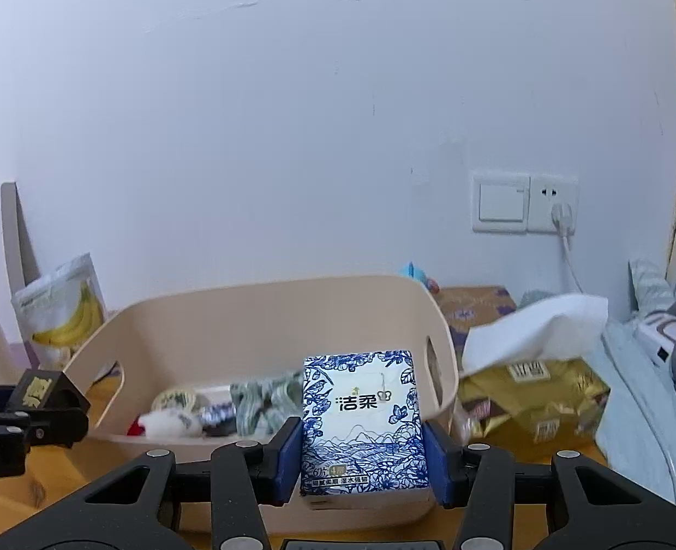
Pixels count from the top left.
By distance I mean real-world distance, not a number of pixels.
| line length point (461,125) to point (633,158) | 11.7 inches. |
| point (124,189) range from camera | 22.9 inches. |
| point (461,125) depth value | 20.7 inches. |
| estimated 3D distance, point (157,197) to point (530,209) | 22.3 inches. |
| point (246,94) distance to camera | 20.7 inches. |
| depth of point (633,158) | 20.0 inches. |
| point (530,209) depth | 21.9 inches. |
